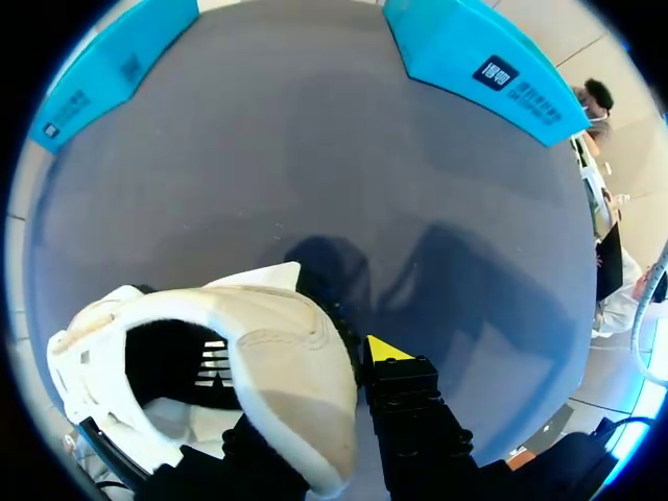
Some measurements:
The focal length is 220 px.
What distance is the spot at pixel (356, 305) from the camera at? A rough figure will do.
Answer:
17 cm
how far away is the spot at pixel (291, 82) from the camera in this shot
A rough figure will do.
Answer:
18 cm
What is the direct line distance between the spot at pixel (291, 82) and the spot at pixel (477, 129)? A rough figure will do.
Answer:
24 cm
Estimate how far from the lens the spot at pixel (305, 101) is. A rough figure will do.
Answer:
18 cm
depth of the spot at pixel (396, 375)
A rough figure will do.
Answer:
8 cm
